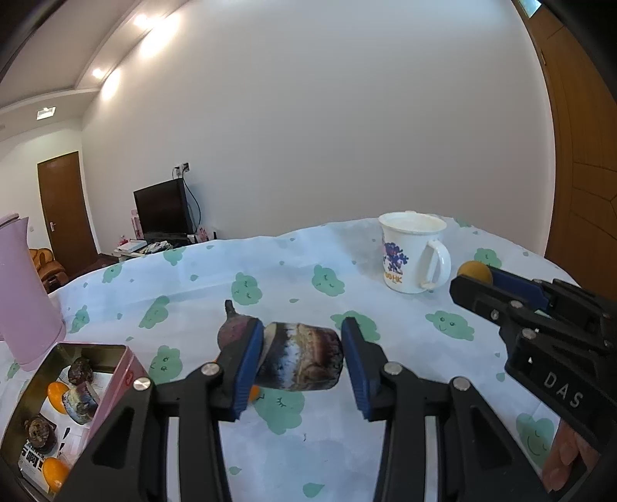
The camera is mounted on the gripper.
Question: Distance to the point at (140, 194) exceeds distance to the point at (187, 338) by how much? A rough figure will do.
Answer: That's about 1.43 m.

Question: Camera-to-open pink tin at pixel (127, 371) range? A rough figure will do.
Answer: Looks like 0.15 m.

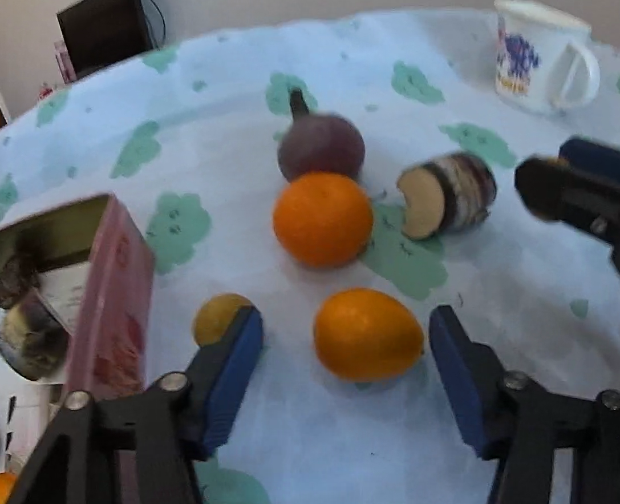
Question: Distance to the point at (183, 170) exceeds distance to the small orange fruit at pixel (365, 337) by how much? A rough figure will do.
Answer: That's about 0.13 m.

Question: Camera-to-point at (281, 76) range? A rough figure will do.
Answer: Looks like 0.30 m.

